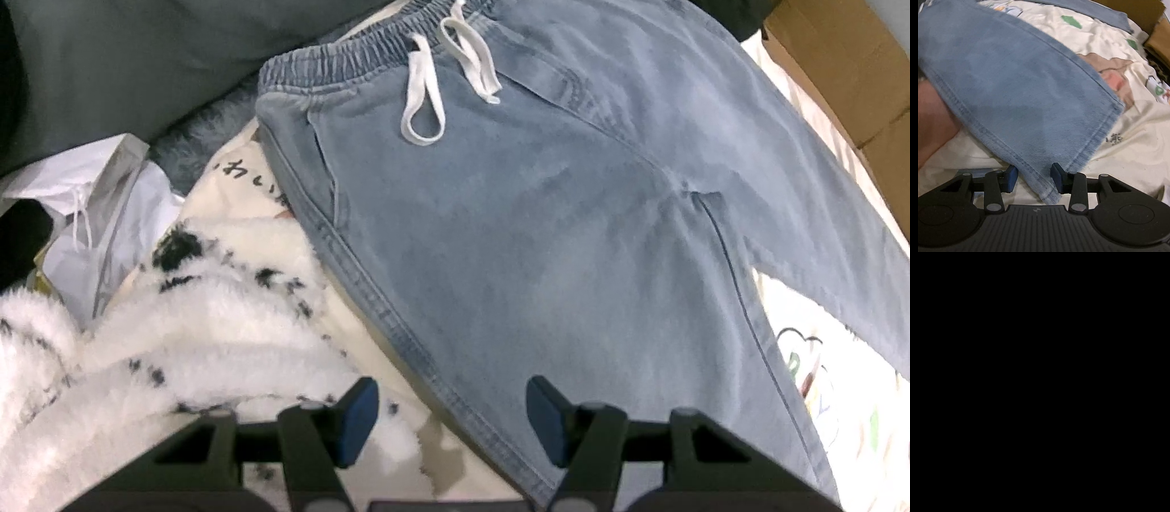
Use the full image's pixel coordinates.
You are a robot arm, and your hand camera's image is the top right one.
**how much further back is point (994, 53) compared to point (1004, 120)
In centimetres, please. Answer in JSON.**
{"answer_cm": 3.9}

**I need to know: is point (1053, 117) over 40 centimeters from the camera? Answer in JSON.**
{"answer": false}

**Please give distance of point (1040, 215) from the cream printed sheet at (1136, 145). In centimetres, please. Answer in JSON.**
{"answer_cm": 22.1}

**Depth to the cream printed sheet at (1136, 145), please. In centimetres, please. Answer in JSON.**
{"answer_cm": 21.0}

